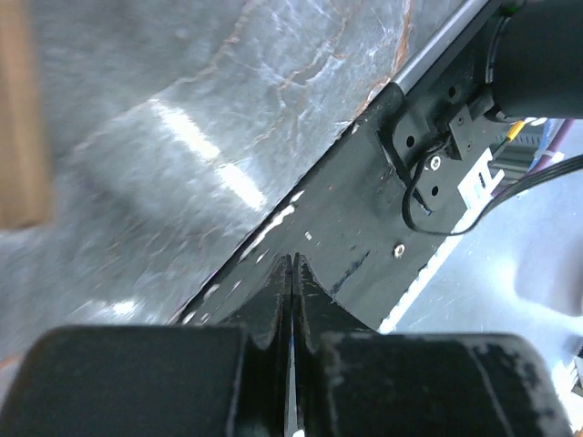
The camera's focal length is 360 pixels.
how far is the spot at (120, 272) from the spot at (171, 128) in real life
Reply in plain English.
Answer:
It comes to 6.0 cm.
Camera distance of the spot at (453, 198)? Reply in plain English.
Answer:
It's 23.5 cm away.
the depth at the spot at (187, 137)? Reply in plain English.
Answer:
That's 13.9 cm.
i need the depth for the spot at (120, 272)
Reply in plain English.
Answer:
Depth: 13.9 cm.
